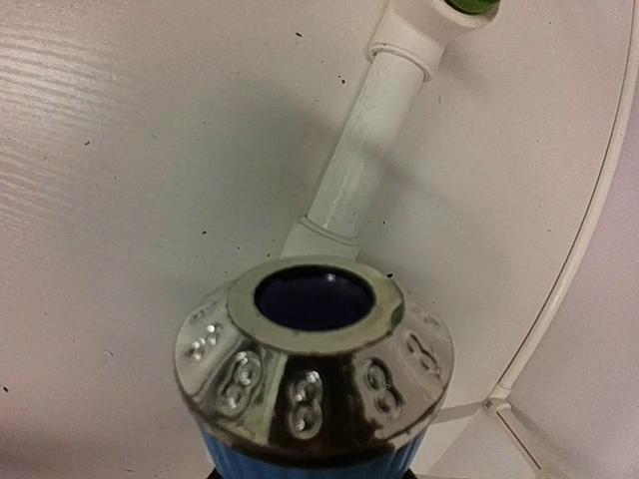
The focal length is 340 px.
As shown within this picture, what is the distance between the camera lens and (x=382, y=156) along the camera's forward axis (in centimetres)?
14.7

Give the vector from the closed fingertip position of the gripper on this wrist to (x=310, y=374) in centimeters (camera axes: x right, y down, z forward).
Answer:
(-0.3, -2.3, -2.5)

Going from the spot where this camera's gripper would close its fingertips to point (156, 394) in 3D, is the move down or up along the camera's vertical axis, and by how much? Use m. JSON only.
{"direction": "down", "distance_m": 0.039}

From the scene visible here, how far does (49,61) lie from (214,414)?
140 millimetres

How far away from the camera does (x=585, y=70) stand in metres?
0.252

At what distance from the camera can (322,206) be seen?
0.151 m

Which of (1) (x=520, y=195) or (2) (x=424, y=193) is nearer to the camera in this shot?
(2) (x=424, y=193)

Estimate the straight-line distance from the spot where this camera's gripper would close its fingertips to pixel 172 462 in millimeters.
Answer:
184

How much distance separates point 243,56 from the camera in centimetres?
13.1

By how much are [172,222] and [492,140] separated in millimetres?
214

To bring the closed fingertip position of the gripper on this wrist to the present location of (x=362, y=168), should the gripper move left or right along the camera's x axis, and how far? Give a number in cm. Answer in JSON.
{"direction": "right", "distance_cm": 2.0}

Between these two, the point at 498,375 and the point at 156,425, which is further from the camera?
the point at 498,375

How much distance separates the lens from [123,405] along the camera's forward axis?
166 millimetres

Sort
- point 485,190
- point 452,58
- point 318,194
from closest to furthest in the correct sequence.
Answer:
point 318,194 < point 452,58 < point 485,190

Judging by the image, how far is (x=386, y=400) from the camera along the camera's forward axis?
0.069 metres

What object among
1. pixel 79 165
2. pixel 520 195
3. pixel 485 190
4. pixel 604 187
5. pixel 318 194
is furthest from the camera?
pixel 604 187

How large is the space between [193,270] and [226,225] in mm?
28

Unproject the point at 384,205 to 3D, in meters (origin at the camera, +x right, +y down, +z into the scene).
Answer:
(0.042, -0.020, 0.194)

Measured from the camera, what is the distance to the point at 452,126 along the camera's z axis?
195mm

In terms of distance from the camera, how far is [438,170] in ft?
0.664

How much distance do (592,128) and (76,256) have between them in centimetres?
48.1

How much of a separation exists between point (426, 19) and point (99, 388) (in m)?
0.244

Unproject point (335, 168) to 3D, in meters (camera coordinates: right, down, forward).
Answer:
(0.010, -0.032, 0.149)

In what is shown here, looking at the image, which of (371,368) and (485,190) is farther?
(485,190)

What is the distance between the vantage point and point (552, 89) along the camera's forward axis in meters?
0.232

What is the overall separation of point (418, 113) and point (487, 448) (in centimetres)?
46.4

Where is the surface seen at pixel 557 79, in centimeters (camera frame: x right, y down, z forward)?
(22.1, -14.5, 23.2)
